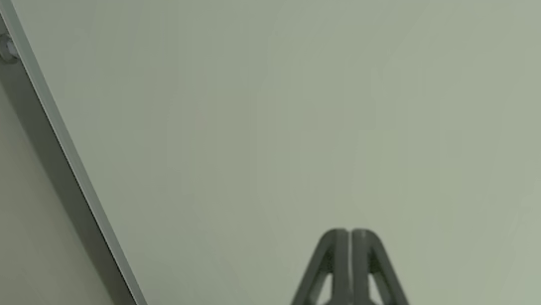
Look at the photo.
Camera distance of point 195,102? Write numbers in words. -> Six hundred twenty-nine millimetres
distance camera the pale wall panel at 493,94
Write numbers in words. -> Five hundred forty-two millimetres
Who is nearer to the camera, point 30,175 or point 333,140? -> Point 333,140
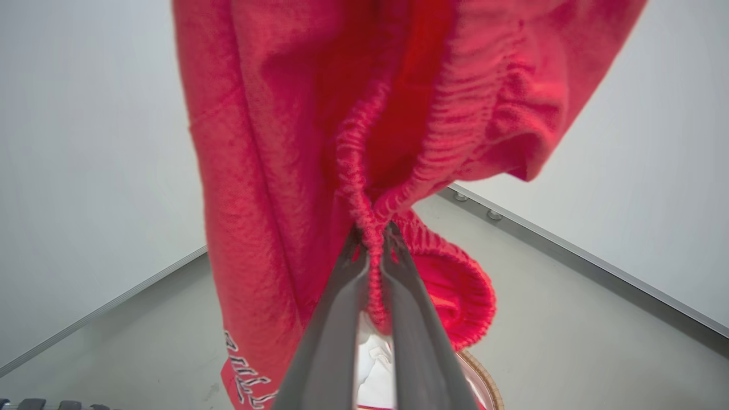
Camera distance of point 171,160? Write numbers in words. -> Four hundred thirty-three millimetres
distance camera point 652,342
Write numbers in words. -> Five hundred one millimetres
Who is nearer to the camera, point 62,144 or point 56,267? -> Point 62,144
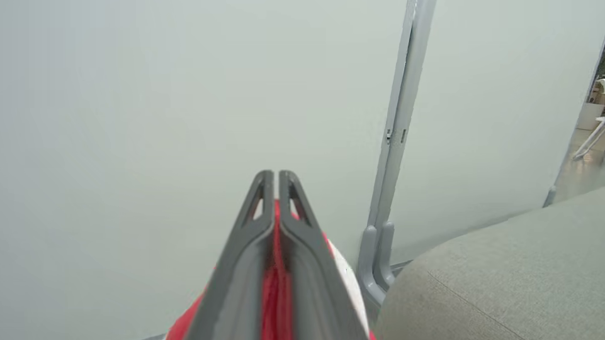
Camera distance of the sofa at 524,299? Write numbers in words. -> Four hundred fifty-seven millimetres
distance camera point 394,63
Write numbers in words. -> Six hundred ninety-two millimetres
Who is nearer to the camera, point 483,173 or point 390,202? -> Point 390,202
